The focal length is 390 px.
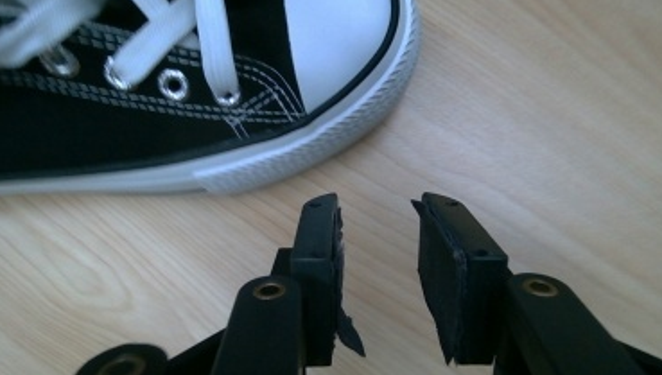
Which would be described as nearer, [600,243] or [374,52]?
[374,52]

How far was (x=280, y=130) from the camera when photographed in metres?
0.138

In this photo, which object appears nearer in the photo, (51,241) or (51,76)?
(51,76)

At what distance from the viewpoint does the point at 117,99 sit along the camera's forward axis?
12.9 cm

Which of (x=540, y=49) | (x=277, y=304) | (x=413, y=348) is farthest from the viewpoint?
(x=540, y=49)

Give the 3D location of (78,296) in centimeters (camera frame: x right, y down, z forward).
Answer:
(-10.3, 4.5, 16.2)

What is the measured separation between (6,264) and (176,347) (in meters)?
0.079

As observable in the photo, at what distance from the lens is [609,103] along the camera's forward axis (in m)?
0.178

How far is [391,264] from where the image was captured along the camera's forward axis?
16.5cm

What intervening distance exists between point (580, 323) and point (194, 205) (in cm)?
14.8

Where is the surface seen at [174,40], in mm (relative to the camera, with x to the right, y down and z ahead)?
(-47, -45, 122)

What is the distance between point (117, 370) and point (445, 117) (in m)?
0.158

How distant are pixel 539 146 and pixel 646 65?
0.228 ft

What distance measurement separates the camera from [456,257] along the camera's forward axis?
0.242ft

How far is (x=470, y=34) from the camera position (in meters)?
0.184

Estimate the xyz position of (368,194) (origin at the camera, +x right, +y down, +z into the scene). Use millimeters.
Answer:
(17, 3, 170)

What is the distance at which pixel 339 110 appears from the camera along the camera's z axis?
13.8 centimetres

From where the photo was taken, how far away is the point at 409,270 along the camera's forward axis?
16.4 centimetres

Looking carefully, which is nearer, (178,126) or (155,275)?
(178,126)

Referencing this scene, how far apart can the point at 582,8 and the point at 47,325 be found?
0.279m

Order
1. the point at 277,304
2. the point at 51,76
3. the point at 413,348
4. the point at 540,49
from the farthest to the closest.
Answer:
the point at 540,49 → the point at 413,348 → the point at 51,76 → the point at 277,304

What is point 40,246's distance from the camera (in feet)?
0.545

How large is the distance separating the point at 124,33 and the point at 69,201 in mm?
88
